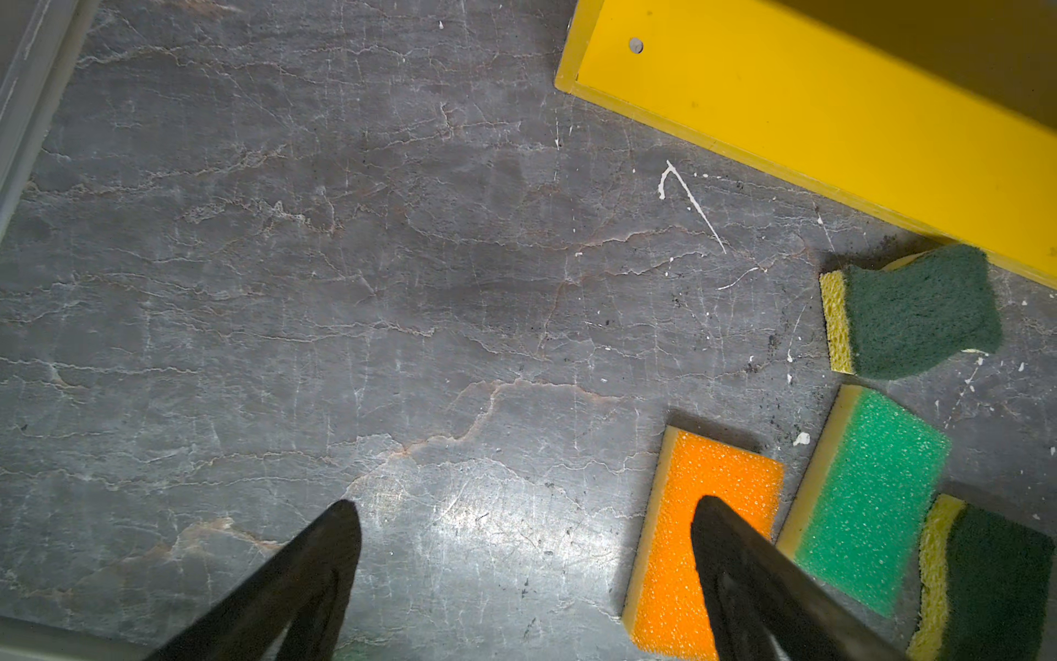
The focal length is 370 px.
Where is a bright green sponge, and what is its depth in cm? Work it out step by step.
Location: (864, 494)
Endpoints: (831, 584), (904, 409)
Apparent size = √((904 - 831)² + (584 - 409)²) = 190 px
Physical size ≈ 11.3 cm
Depth = focal length × physical size / apparent size = 370 × 11.3 / 190 = 22.0 cm
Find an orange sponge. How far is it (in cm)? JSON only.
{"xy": [702, 466], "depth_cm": 21.8}
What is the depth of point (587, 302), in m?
0.23
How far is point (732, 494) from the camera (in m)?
0.22
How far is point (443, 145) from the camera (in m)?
0.23
